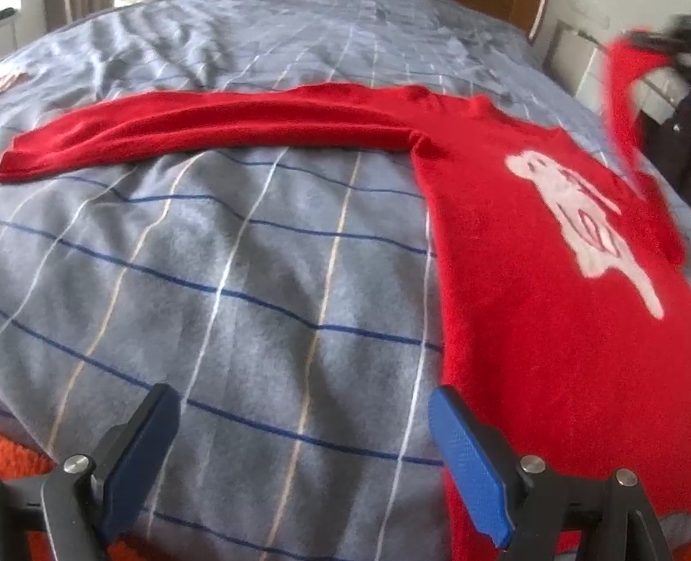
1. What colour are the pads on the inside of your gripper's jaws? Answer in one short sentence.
The pads are blue.
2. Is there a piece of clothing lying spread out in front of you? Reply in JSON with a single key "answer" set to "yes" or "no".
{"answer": "yes"}
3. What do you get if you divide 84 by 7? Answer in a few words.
It's twelve.
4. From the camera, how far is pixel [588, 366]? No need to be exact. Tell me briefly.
Maybe 17 cm.
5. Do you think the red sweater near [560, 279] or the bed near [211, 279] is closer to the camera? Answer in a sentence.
The bed is nearer the lens.
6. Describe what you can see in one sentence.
A red long-sleeved sweater with a pale animal-shaped design lies on a bed with a checked grey-blue cover, with the blue-padded gripper jaws in the foreground.
